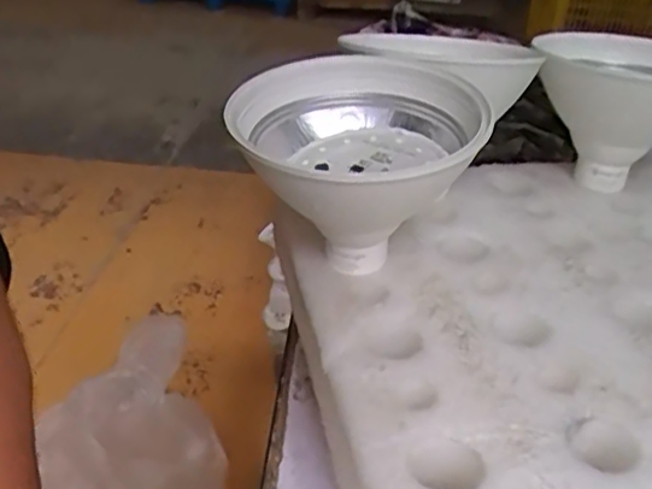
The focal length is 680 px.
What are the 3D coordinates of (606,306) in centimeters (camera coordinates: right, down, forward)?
(13.3, 2.9, 32.1)

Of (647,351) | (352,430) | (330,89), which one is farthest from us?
(330,89)

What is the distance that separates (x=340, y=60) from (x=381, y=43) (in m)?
0.033

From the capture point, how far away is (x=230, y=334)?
1533 mm

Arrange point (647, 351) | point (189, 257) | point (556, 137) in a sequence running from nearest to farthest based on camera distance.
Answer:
point (647, 351)
point (556, 137)
point (189, 257)

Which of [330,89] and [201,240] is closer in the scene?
[330,89]

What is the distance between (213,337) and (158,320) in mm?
341

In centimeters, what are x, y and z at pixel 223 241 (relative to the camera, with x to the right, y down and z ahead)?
(-27.9, -0.8, 184.9)

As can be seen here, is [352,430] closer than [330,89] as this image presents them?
Yes

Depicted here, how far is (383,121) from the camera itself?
0.342 meters

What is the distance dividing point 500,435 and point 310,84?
18.6 centimetres

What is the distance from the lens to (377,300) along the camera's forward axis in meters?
0.318

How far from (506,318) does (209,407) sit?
1.126 meters

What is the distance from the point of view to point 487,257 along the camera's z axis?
13.97 inches

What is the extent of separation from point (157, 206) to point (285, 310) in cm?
84.8

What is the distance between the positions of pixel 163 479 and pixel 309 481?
0.712m

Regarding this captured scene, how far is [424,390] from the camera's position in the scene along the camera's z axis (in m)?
0.268

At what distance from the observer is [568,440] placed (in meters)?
0.251

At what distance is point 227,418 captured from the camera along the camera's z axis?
4.376ft

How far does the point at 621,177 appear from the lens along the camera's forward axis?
0.409 metres

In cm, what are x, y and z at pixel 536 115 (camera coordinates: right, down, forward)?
(16.0, -9.8, 51.4)

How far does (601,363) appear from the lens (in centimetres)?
28.3

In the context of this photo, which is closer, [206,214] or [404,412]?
[404,412]
